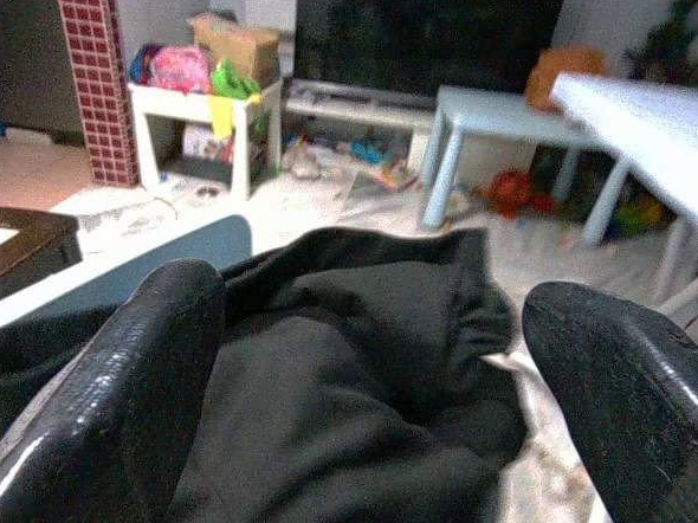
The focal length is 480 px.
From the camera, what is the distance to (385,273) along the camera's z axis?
32.3 centimetres

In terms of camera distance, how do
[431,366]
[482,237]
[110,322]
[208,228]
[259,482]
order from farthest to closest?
[208,228], [482,237], [431,366], [259,482], [110,322]

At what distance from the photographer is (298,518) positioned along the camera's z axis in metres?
0.207

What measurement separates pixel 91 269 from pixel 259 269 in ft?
0.580

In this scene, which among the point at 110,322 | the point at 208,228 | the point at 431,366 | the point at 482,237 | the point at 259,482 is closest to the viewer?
the point at 110,322

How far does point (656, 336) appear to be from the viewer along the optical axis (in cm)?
6.9

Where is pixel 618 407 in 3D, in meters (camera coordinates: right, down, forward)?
(0.040, 0.022, 0.071)

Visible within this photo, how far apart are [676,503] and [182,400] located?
0.234ft

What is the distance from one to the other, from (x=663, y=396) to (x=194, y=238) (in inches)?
18.57

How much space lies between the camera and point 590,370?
78mm

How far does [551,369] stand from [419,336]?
209 mm

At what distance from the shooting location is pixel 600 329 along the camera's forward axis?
7.7 cm

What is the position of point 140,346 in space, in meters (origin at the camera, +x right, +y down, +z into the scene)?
(-0.028, 0.011, 0.065)

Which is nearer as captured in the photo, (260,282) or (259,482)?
(259,482)

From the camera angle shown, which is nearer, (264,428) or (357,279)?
(264,428)

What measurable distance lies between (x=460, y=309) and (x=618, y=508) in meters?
0.249

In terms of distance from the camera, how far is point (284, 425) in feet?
0.798

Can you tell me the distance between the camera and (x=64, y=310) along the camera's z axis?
37.8cm

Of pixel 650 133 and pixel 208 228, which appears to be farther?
pixel 650 133

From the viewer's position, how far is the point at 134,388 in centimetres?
6.1

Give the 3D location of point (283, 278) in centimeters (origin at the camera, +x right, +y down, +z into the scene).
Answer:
(-4.6, 1.2, 33.7)

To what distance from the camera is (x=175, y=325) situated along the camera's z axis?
0.073 metres

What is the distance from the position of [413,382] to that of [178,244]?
0.922ft
